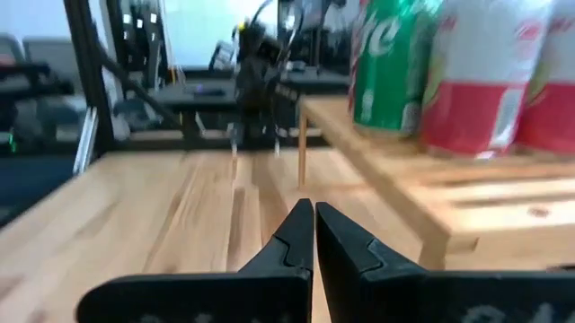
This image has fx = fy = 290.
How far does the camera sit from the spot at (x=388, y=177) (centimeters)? 19.1 centimeters
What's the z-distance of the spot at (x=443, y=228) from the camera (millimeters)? 137 millimeters
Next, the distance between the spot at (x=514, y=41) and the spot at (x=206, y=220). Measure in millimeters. 414 millimeters
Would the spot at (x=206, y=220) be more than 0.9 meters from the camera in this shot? No
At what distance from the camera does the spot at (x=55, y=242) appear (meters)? 0.383 meters
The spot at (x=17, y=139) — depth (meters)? 0.704 meters
